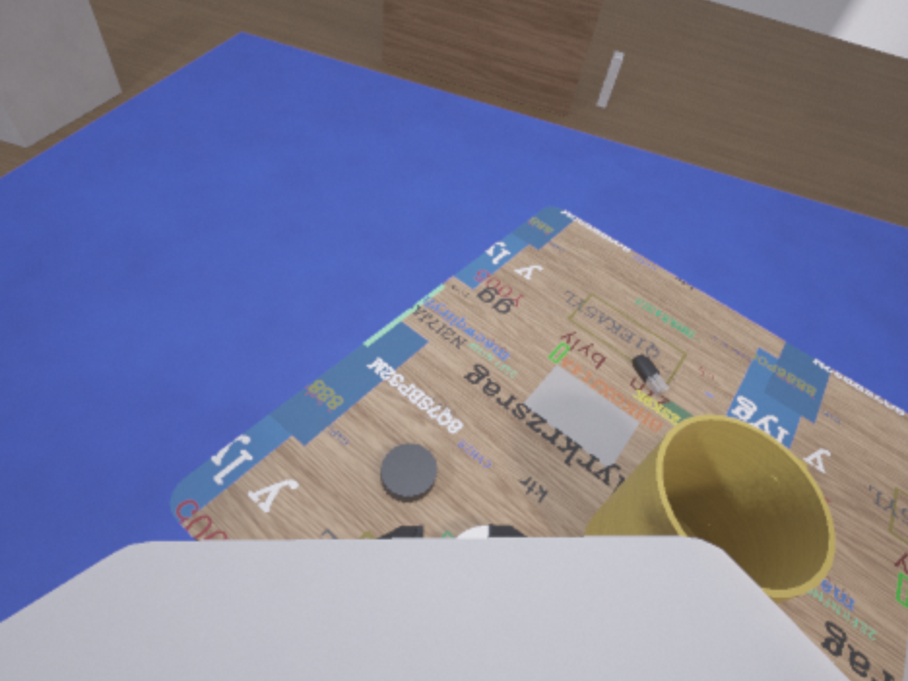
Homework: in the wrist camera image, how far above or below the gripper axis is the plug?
Up 12 millimeters
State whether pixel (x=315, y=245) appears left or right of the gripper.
Left
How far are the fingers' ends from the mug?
About 234 millimeters
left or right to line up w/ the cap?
Left
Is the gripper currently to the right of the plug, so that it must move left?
No
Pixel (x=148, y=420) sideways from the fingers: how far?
Left 213 millimeters
